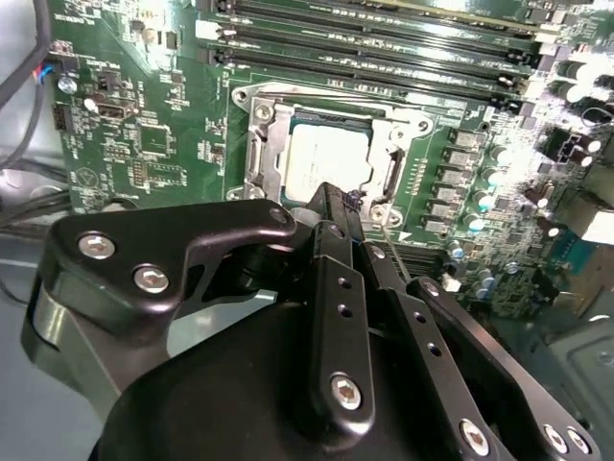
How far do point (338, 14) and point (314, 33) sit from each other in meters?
0.013

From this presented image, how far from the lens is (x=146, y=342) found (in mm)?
69

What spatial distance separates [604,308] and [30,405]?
28.9cm

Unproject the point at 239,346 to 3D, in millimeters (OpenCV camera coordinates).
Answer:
(-12, 22, 70)

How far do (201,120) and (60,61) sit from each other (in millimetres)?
71

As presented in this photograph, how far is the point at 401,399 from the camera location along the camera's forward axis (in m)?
0.076

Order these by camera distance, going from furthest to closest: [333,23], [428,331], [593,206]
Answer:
[593,206] → [333,23] → [428,331]

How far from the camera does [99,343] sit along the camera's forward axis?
65 millimetres

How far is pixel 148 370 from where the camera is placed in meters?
0.065

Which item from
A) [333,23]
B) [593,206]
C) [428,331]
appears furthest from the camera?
[593,206]

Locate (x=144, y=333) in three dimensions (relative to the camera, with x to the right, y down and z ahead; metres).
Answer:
(-0.029, 0.019, 0.067)

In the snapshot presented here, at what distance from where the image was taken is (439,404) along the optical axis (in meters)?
0.069

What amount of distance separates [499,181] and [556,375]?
106 mm

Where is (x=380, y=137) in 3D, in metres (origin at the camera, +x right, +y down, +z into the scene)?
(0.038, -0.046, 0.192)

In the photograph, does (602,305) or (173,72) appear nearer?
(173,72)

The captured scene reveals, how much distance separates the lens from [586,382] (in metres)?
0.183

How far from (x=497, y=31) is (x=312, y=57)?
0.085 meters

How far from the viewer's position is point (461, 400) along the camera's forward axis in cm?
7.3

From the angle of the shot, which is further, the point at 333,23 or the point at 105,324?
the point at 333,23

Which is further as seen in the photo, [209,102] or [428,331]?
[209,102]

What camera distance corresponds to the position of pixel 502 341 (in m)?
0.239

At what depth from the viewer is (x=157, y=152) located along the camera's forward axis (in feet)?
0.677

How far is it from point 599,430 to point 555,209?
0.113 meters
